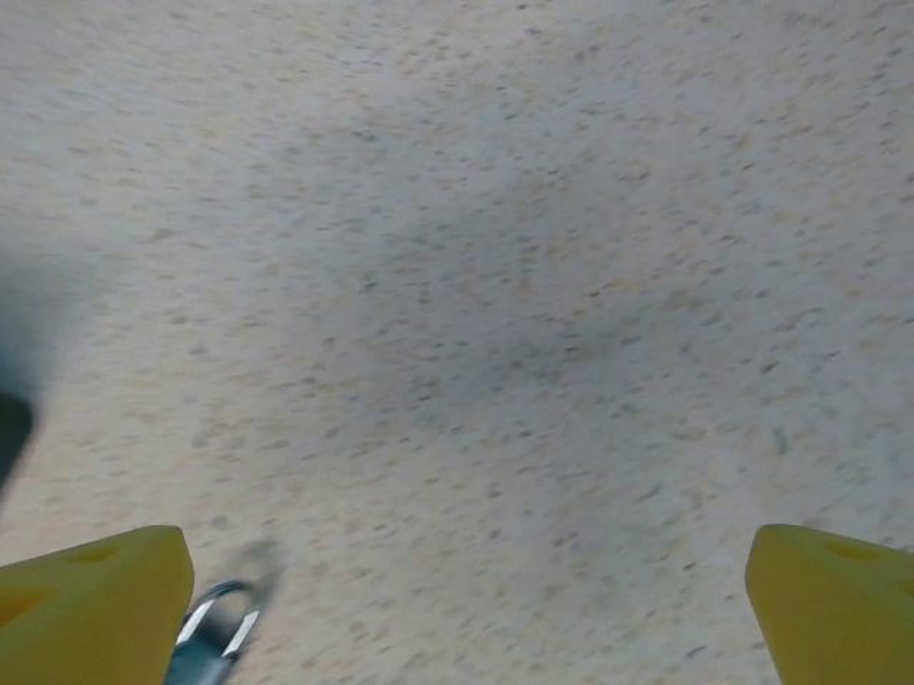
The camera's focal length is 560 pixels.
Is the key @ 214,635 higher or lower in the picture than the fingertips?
lower
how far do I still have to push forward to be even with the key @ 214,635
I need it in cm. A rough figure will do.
6
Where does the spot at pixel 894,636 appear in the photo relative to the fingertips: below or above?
below
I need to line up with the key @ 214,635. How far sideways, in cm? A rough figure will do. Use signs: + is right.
-8
